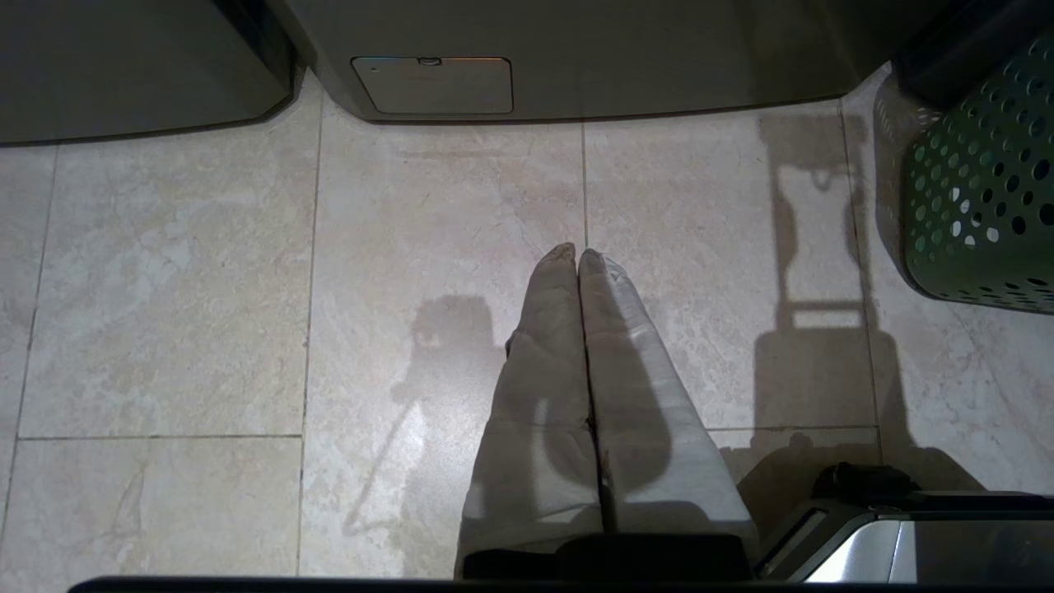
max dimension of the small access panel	6.3 in
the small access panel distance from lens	22.8 in
